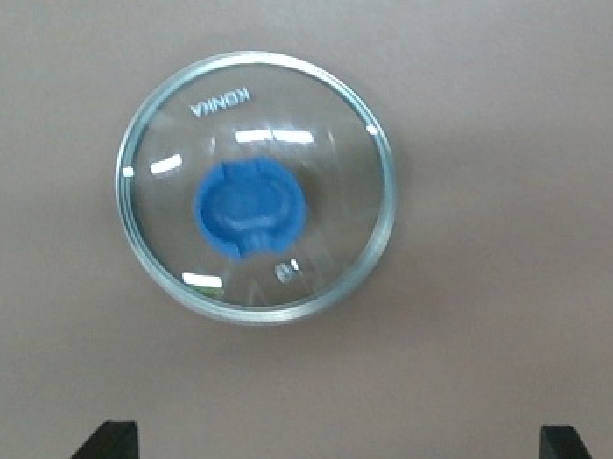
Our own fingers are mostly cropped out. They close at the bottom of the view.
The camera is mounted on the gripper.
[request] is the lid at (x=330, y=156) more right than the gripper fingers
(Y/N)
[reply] N
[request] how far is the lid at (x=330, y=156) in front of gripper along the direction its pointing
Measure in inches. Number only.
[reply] 10.5
